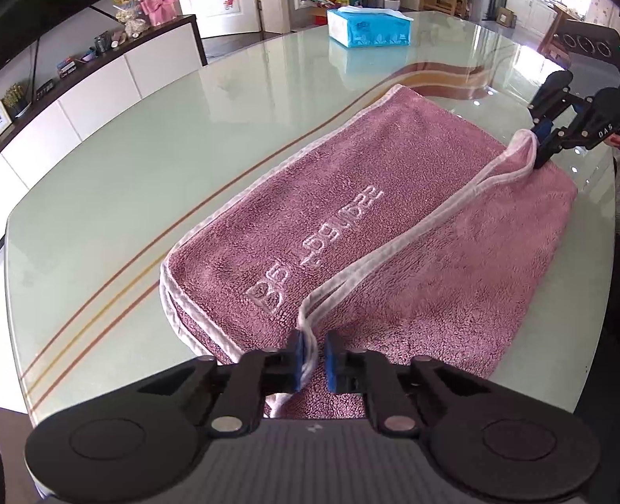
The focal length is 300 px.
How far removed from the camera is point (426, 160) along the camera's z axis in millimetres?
256

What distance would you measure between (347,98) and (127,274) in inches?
12.36

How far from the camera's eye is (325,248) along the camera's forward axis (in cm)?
21.0

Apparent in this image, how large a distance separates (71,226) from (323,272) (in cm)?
29.0

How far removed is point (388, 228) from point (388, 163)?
7.4 cm

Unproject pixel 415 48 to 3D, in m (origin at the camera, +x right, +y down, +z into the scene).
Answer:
(0.206, -0.409, 0.457)

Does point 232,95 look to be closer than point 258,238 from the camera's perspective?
No

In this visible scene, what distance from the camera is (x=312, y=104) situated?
0.329 meters

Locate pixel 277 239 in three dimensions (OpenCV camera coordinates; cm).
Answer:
(-2.4, -0.9, 21.9)

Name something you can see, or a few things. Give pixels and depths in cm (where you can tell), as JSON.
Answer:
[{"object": "blue tissue box", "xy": [369, 27], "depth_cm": 40.0}, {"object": "white sideboard", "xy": [95, 94], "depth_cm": 97.4}, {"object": "pink towel", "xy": [350, 201], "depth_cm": 23.4}, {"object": "pale green glass table", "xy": [154, 153]}]

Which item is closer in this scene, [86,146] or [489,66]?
[86,146]

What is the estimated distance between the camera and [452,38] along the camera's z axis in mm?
536

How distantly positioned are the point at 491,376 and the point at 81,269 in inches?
13.93

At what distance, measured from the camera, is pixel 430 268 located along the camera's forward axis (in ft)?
0.621

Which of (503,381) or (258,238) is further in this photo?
(258,238)

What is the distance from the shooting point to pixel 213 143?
0.298 meters

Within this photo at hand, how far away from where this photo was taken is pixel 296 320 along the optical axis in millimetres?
182

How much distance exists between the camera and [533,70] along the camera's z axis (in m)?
0.476
